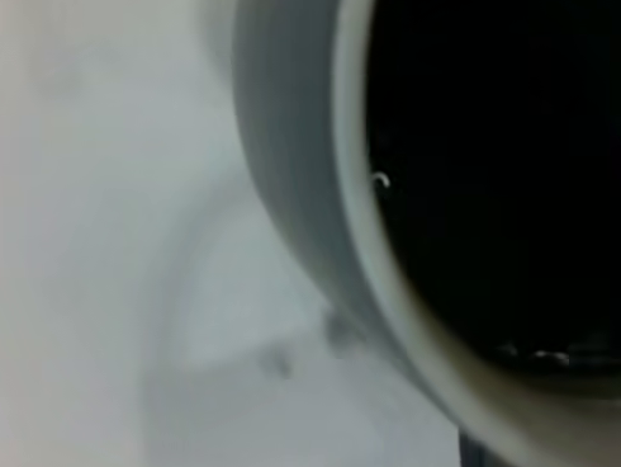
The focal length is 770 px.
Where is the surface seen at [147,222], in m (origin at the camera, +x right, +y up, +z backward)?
(-0.036, 0.002, -0.171)

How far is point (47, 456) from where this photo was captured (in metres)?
0.18

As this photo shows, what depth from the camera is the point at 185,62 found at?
0.16 metres

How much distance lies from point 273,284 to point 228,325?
0.01 m

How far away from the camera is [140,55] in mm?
163

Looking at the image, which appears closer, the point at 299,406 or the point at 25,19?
the point at 25,19

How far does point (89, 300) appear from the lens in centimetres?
17.2

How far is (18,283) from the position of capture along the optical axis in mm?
169

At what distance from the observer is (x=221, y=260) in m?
0.17

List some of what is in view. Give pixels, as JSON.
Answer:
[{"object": "coffee", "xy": [539, 144]}]

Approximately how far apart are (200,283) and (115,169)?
32mm

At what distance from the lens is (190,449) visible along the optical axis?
184 millimetres

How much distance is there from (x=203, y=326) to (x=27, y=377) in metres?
0.04

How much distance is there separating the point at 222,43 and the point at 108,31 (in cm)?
2.4

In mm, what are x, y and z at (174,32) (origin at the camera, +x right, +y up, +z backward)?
(-29, 42, -163)

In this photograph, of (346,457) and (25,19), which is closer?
(25,19)

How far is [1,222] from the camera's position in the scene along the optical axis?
0.545 ft
